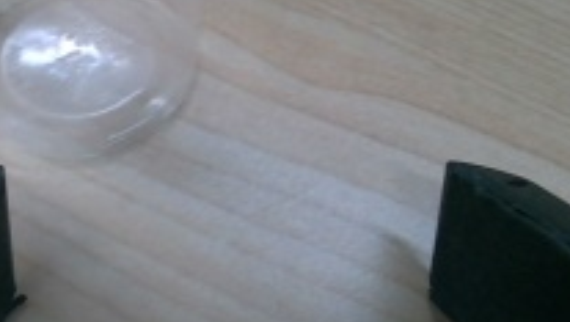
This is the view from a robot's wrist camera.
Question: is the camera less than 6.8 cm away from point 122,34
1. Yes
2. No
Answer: 2.

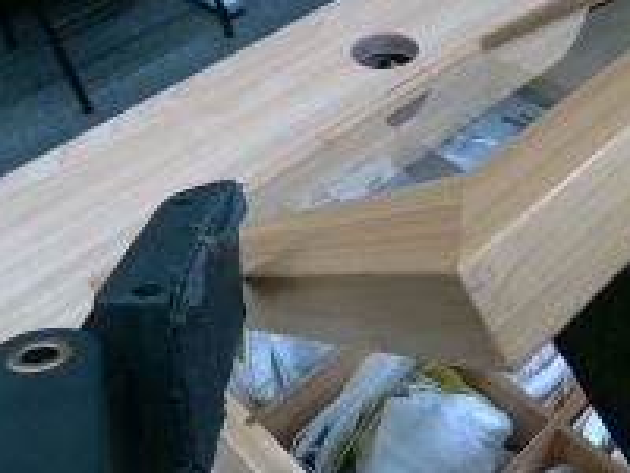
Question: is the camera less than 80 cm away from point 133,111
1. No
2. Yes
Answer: 2.

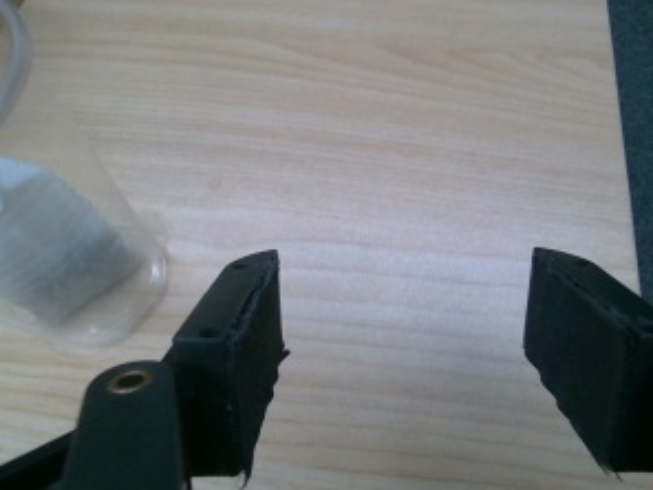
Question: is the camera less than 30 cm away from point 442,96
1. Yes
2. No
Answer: 1.

